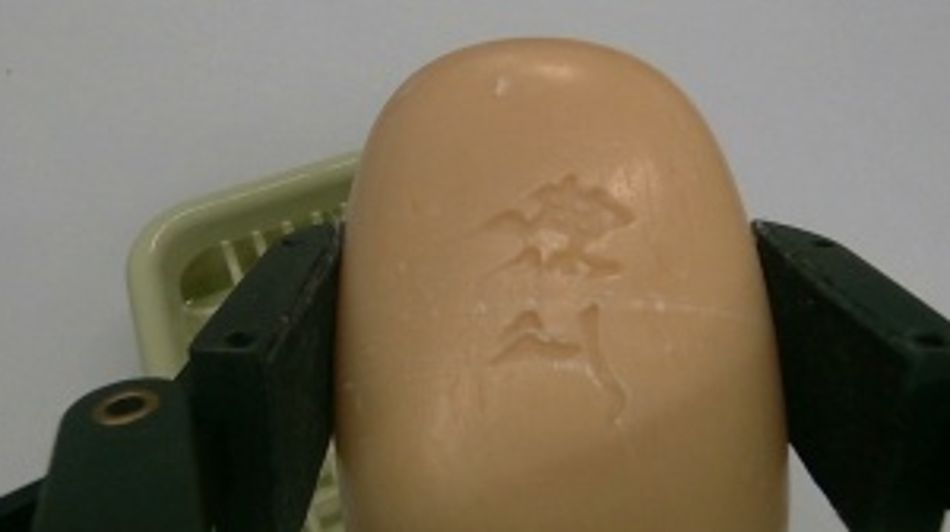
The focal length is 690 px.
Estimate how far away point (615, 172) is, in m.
0.08
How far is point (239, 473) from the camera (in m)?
0.07
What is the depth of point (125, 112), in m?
0.24
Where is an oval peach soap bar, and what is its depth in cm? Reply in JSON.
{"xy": [562, 435], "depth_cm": 6.9}
